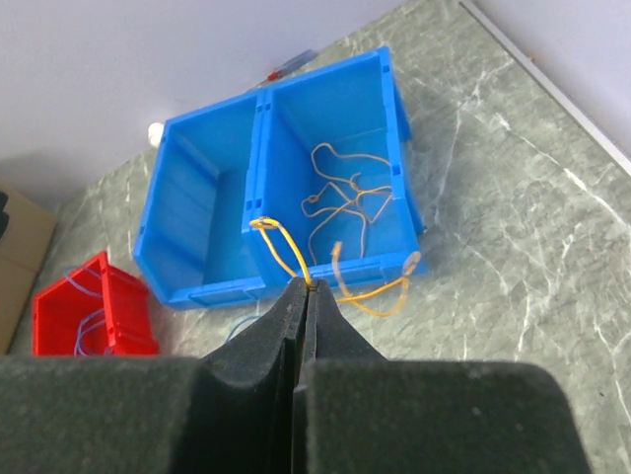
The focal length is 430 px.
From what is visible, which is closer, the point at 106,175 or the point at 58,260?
the point at 58,260

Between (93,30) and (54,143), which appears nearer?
(93,30)

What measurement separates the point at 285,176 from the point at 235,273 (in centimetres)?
14.4

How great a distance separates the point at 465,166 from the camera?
0.487 meters

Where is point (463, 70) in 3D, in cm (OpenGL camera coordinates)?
(19.5, 21.8, -55.4)

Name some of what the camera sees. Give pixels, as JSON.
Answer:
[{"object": "yellow cable", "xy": [302, 262]}]

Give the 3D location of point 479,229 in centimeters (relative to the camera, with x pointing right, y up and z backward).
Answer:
(17.3, 0.8, -44.6)

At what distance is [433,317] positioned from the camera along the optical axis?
423 millimetres

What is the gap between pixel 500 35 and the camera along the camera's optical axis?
56.9cm

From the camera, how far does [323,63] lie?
26.55 inches

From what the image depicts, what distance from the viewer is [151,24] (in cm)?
60.6

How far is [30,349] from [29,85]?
1.278ft

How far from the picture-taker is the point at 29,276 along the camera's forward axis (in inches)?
27.17

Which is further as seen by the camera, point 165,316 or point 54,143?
point 54,143

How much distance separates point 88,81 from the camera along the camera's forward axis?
650mm

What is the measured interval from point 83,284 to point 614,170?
0.638 metres

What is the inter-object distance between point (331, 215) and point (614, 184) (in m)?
0.295

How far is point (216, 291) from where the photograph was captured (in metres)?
0.477
